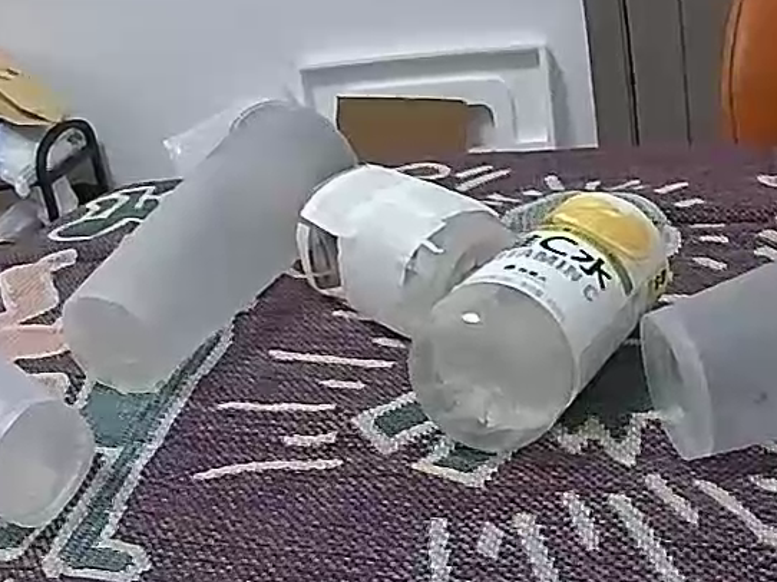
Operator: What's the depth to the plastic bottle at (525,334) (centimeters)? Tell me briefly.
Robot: From the viewpoint of this photo, the plastic bottle at (525,334) is 37.6 cm away.
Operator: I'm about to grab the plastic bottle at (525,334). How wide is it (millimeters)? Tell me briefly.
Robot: A gripper closing on the plastic bottle at (525,334) needs an opening of about 58 mm.
